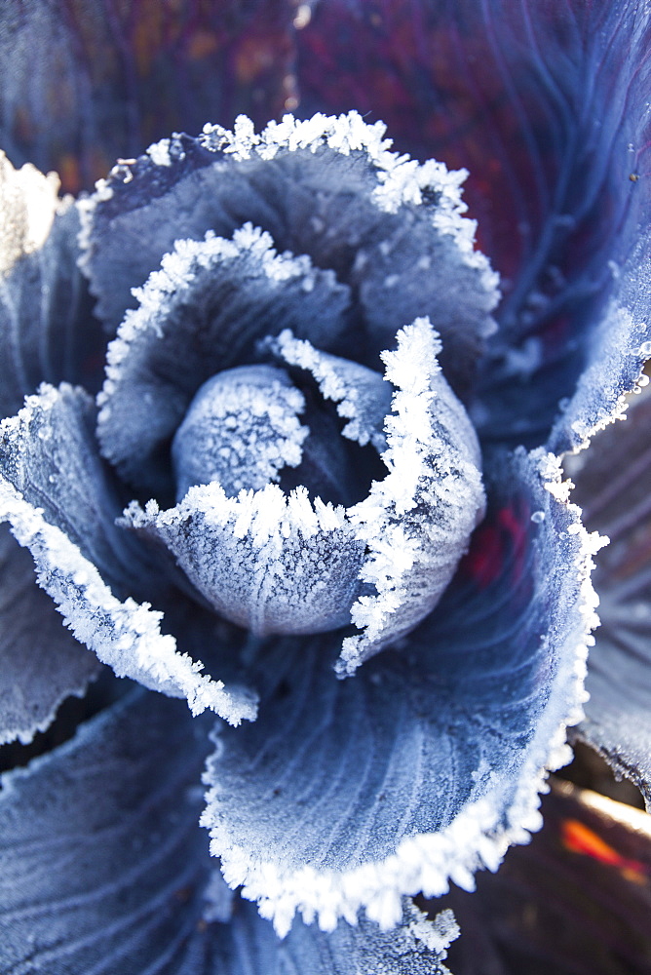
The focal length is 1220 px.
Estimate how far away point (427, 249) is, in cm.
30.9
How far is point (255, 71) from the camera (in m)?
0.371
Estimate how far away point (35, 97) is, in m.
0.358
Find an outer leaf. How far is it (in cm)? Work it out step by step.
Pixel: (414, 729)
Opposite edges: (262, 909), (586, 538)
Span in the image = sqrt((586 - 262)^2 + (909 - 538)^2) = 493 px
Actual span ≈ 11.5 cm
Depth = focal length * actual span / span in the image = 1220 * 11.5 / 493 = 28.5 cm
